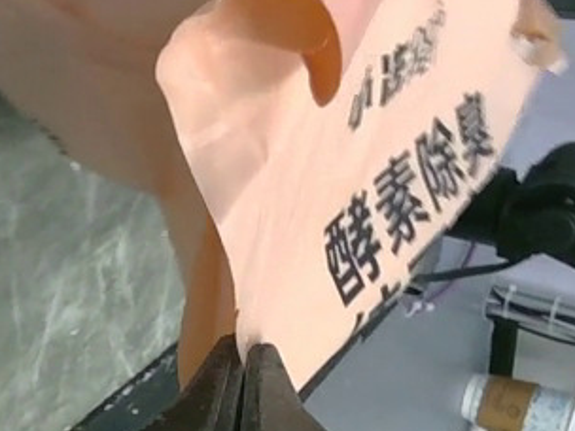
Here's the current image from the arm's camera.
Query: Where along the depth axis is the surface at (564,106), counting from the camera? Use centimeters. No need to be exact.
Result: 82 cm
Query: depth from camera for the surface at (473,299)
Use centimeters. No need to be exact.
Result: 85 cm
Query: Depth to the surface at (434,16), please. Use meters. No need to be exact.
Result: 0.18 m
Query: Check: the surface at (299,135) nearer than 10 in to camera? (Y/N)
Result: Y
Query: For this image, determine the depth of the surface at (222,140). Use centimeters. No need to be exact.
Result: 13 cm
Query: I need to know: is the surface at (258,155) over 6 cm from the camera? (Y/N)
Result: Y
